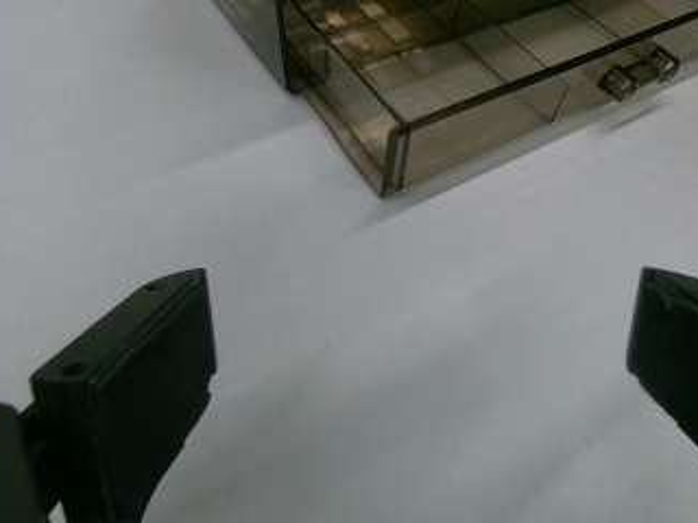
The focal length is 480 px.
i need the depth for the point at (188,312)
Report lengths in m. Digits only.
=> 0.079
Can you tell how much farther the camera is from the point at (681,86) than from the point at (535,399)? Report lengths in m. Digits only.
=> 0.077
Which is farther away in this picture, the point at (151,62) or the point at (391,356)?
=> point at (151,62)
